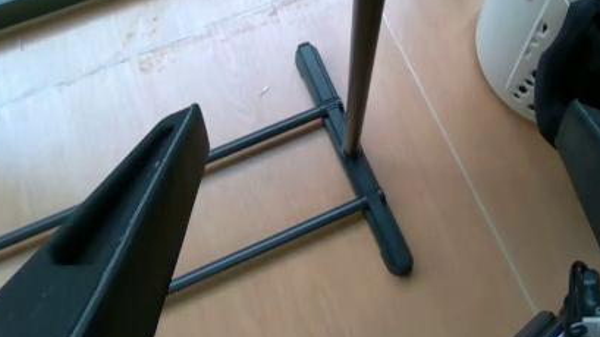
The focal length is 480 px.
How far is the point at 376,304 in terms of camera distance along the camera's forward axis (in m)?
0.703

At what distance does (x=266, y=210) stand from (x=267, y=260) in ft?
0.248

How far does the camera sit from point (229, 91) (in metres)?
0.815

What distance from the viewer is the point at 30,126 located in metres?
0.830

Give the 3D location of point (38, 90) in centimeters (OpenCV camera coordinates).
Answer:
(-43.5, -13.3, 84.3)

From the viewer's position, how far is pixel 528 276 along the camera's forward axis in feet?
2.263

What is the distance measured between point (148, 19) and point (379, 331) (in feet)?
2.148

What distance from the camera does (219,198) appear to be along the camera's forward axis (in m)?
0.766

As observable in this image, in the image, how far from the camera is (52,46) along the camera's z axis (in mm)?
868

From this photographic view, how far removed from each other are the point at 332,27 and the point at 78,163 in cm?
47.3

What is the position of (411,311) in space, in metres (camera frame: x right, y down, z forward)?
(0.163, 0.208, 0.694)

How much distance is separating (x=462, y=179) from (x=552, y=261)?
0.180m

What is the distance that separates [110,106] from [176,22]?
0.184 meters

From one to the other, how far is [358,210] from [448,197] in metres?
0.145

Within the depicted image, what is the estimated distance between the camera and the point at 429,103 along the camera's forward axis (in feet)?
2.581

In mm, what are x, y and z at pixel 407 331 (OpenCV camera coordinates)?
(154, 233, 684)

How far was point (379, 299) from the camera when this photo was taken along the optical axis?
70.4cm

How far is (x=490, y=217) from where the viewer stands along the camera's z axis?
0.722 metres
